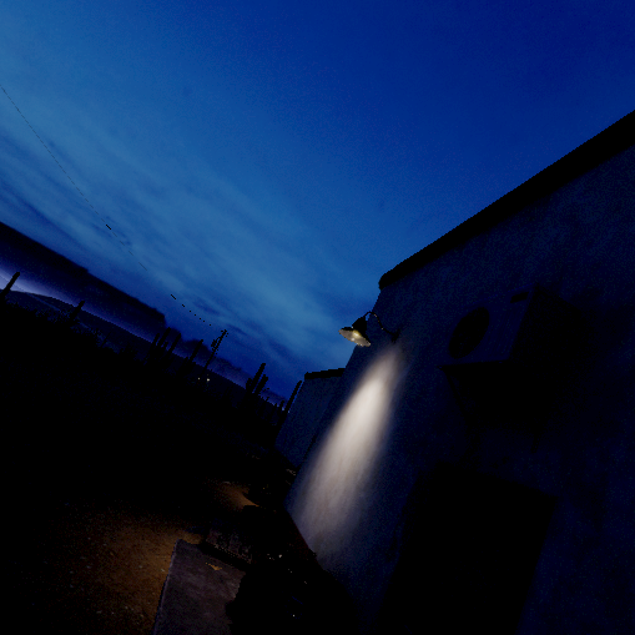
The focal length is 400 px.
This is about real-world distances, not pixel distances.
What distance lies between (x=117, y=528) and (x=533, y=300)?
16.4 feet

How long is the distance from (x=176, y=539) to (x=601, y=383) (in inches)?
201

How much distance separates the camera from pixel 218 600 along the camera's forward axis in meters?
4.01

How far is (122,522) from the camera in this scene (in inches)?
189

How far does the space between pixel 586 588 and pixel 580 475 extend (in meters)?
0.51

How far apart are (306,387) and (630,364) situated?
15037mm

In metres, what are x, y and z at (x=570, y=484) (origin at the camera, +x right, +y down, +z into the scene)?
(1.30, 0.86, 1.99)

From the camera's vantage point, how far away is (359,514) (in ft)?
12.4

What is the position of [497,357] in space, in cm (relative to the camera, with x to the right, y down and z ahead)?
(109, 25, 239)

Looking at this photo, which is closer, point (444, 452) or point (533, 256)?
point (444, 452)

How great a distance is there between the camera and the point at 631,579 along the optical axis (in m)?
1.54

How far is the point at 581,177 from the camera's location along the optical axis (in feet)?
11.0

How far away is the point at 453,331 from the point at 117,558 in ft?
13.1

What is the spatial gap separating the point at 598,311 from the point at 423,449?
1.70 m

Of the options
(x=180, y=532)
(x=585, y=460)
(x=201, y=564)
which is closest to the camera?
(x=585, y=460)

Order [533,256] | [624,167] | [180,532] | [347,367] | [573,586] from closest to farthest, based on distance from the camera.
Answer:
[573,586] < [624,167] < [533,256] < [180,532] < [347,367]

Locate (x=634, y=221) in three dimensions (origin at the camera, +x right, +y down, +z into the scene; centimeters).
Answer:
(201, -60, 256)

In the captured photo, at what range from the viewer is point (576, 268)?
2817mm

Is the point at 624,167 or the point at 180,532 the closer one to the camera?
the point at 624,167

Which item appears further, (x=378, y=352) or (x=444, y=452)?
(x=378, y=352)

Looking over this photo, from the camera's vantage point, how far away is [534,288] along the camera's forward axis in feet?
7.96

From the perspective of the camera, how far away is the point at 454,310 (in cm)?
420

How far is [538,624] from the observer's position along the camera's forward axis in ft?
5.80
